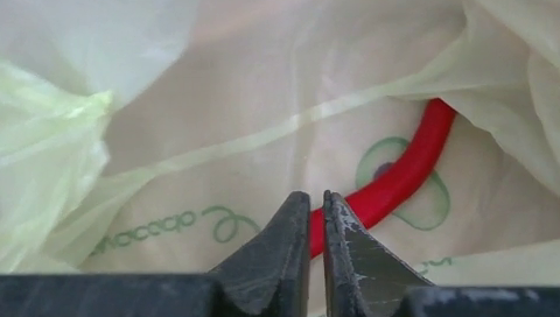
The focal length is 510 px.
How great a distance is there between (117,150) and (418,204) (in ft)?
0.602

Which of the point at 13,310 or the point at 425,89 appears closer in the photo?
the point at 13,310

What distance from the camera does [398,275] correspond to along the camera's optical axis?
0.085 metres

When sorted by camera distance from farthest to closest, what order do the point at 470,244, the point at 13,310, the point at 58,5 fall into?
the point at 470,244, the point at 58,5, the point at 13,310

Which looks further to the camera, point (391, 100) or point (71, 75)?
point (391, 100)

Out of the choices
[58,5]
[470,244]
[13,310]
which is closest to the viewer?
[13,310]

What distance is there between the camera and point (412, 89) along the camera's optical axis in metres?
0.305

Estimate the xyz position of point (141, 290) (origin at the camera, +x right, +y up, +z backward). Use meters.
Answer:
(-0.009, -0.009, -0.035)

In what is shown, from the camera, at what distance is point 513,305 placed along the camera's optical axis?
0.032 m

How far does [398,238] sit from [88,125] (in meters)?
0.182

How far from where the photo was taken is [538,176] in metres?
0.283

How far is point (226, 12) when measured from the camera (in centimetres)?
32.3

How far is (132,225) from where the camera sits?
30.9 cm

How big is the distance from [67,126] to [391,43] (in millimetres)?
201

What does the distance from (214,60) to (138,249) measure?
123mm

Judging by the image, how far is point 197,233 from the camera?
0.997ft

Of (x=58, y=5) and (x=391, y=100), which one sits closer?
(x=58, y=5)

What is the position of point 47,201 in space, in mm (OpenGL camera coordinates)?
(-80, -14, -183)

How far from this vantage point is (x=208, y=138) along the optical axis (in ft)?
1.027

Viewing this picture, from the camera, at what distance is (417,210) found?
0.295 m

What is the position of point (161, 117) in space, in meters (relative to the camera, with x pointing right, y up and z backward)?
(-0.072, 0.026, -0.318)

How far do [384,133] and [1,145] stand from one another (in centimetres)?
20.2

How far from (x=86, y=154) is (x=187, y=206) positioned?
0.394ft
